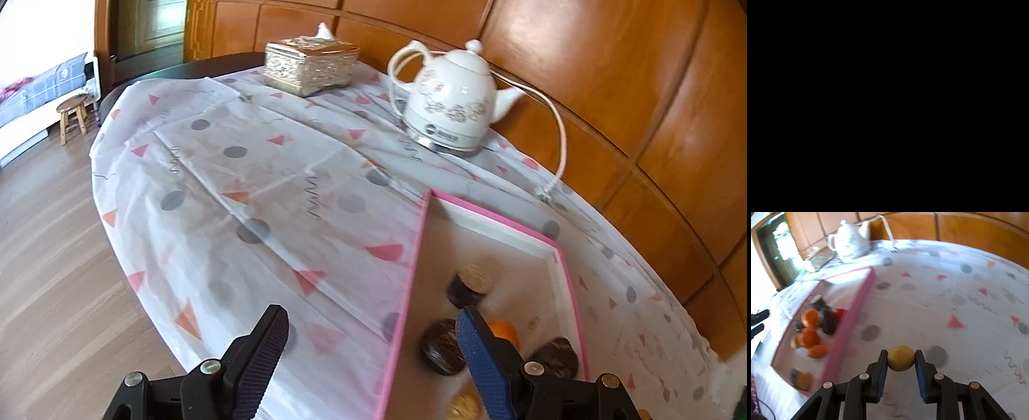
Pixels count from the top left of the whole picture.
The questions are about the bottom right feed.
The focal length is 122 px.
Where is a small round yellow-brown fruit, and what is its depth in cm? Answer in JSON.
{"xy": [901, 357], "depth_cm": 10.2}
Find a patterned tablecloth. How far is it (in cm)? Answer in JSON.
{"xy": [963, 309], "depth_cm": 18.7}
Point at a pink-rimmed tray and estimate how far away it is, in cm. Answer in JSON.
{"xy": [856, 309], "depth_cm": 20.3}
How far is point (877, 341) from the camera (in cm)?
16.8
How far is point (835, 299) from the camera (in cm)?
25.7
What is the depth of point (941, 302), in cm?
20.4
